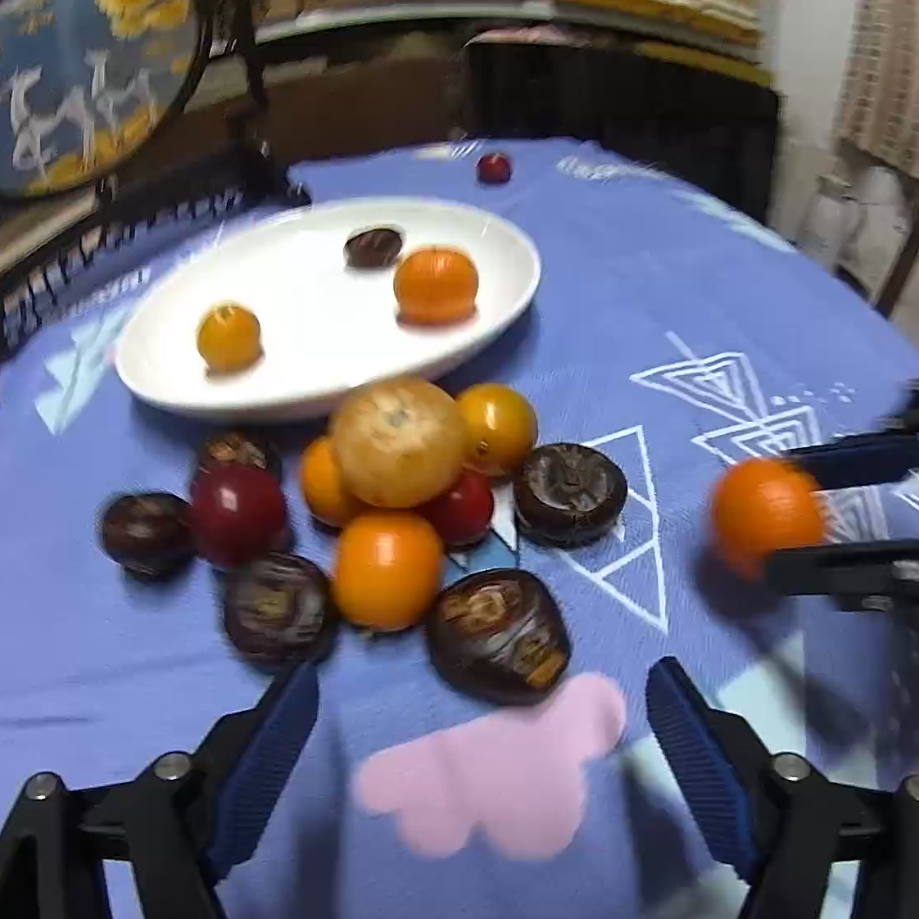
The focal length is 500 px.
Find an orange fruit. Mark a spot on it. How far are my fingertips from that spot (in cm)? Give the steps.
Where the fingertips would meet: pixel (479, 665), depth ≈ 13.1 cm
Orange fruit: pixel (389, 555), depth ≈ 14.9 cm
Ahead = object depth - fingertip depth = 14.9 - 13.1 = 1.8 cm
Right of the fingertips ≈ -2.7 cm
Down from the fingertips ≈ -2.8 cm
Distance = √(ahead² + right² + down²) = √(1.8² + (-2.7)² + (-2.8)²) = 4.3 cm
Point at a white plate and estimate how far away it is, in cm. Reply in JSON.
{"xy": [330, 334], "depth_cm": 25.9}
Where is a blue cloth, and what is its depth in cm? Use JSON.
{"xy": [681, 341], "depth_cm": 26.3}
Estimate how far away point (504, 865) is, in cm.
12.0
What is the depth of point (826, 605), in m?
0.163
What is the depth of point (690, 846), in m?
0.119
